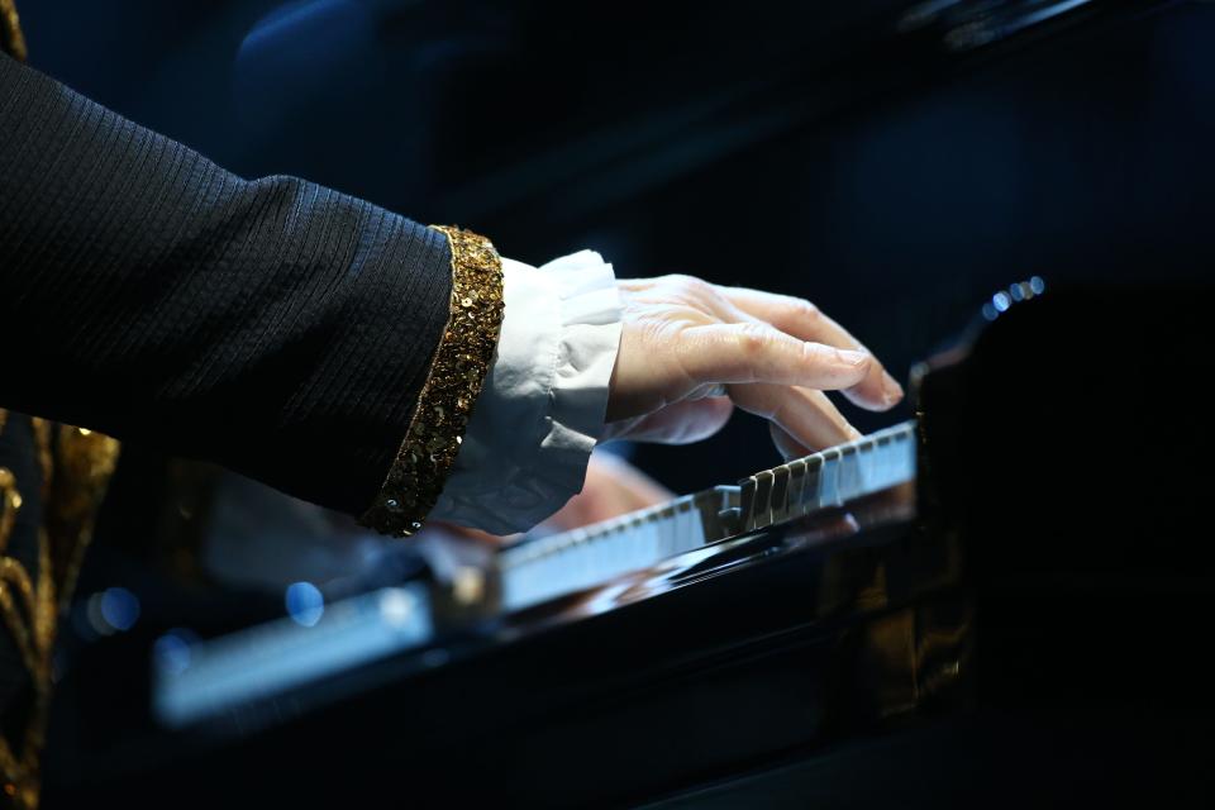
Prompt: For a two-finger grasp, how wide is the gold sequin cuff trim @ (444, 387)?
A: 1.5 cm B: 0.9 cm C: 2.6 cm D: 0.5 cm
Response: C

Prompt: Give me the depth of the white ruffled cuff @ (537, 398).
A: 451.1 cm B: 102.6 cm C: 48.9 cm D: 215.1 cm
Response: B

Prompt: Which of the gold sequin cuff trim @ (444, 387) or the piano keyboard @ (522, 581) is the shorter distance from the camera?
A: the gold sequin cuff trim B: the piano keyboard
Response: A

